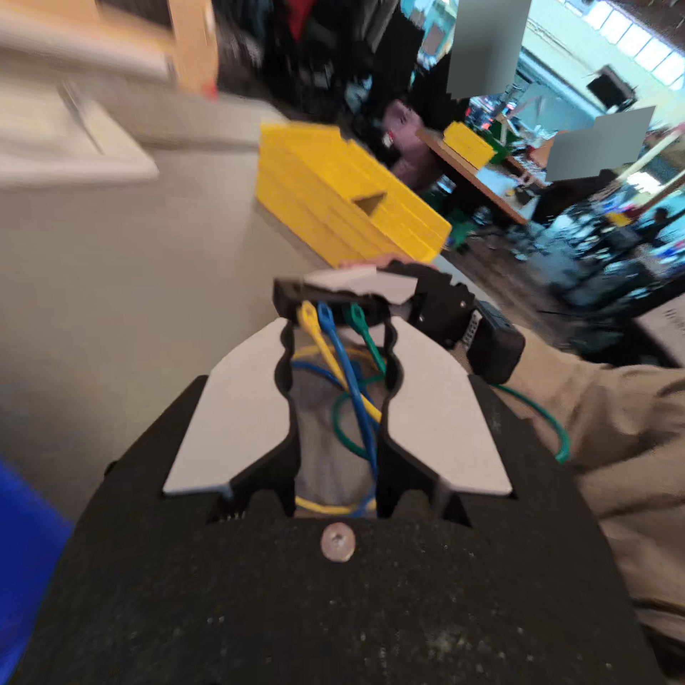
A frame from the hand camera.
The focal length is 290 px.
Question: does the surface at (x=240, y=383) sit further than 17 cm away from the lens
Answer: No.

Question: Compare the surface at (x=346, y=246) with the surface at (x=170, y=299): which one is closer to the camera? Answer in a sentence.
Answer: Looking at the surface at (x=346, y=246) and the surface at (x=170, y=299), the camera sits closer to the surface at (x=170, y=299).

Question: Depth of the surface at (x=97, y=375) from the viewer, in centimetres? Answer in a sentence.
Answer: The depth of the surface at (x=97, y=375) is 22.7 cm.

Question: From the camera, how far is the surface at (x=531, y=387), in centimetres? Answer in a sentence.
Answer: The camera is separated from the surface at (x=531, y=387) by 36.1 cm.

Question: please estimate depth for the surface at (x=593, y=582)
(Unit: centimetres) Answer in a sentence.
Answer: The surface at (x=593, y=582) lies at roughly 4.8 cm from the camera.

